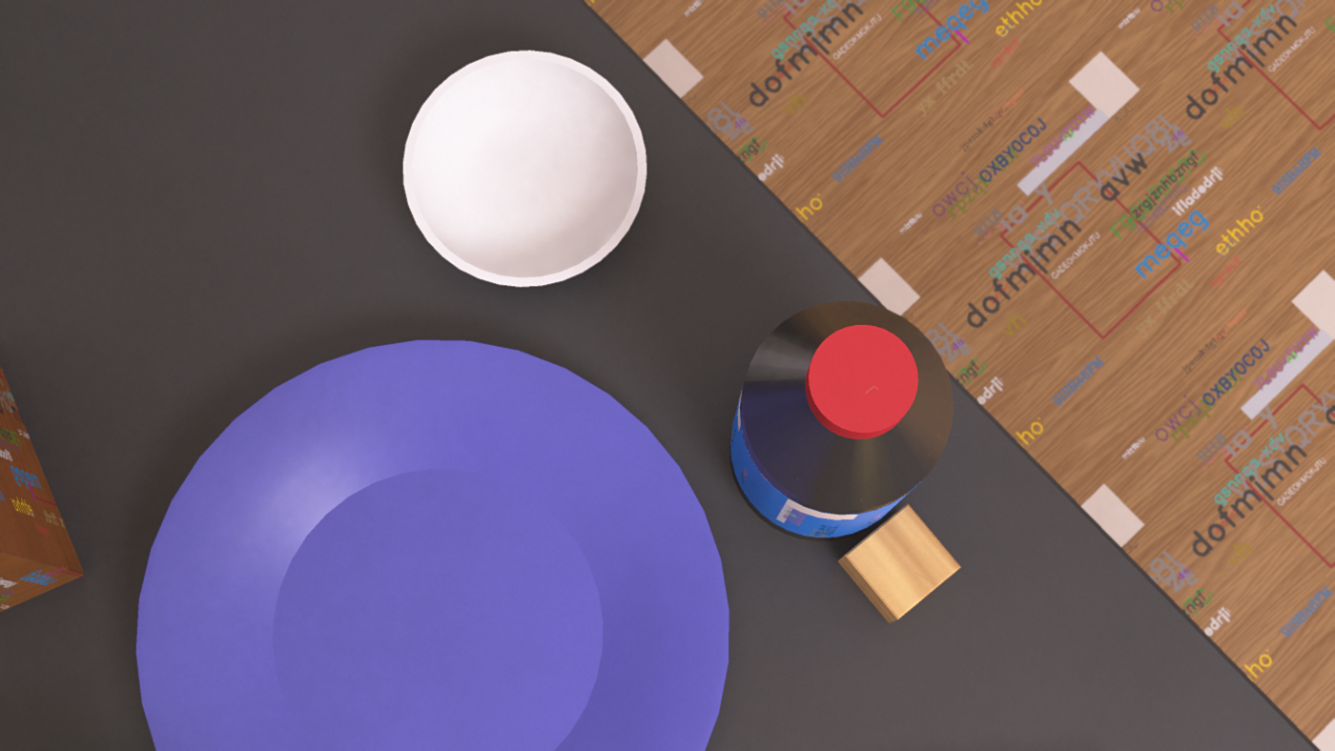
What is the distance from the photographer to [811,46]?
1.653 meters

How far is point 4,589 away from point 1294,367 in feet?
3.836

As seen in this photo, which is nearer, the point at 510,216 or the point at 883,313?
the point at 883,313

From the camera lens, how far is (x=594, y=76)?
719 millimetres

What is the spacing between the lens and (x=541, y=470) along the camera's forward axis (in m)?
0.714

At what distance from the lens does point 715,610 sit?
696 millimetres

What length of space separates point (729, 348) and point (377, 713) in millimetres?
173

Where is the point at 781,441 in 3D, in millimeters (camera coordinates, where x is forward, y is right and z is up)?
(606, 33, -19)

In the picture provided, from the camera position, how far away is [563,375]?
0.708m

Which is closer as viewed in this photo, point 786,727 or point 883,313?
point 883,313

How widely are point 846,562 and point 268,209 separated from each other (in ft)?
0.776

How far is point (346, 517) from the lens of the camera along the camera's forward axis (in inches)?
28.14

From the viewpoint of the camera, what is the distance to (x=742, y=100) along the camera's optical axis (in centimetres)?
164.5

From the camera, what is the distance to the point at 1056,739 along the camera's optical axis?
0.708 m

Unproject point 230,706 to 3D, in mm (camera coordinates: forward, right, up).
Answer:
(697, -145, -110)

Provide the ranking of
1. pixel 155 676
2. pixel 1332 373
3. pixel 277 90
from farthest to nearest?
pixel 1332 373 > pixel 277 90 > pixel 155 676

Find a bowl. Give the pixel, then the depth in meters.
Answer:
[524, 168], 0.735 meters

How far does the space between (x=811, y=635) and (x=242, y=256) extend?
237mm
